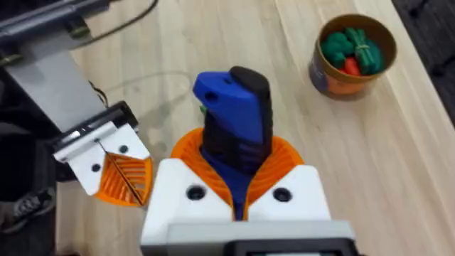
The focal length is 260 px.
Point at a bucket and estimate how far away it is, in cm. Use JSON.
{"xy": [334, 82], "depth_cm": 49.0}
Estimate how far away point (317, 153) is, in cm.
49.1
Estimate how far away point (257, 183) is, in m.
0.141
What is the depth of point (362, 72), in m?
0.486
